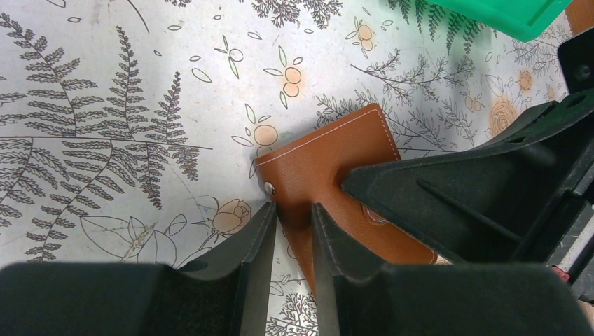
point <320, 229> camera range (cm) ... 10.8
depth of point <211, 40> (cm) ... 14.3
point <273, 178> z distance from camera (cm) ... 14.7
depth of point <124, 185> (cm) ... 12.4
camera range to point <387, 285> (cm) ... 3.8
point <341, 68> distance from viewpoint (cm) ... 17.6
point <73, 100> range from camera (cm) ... 11.7
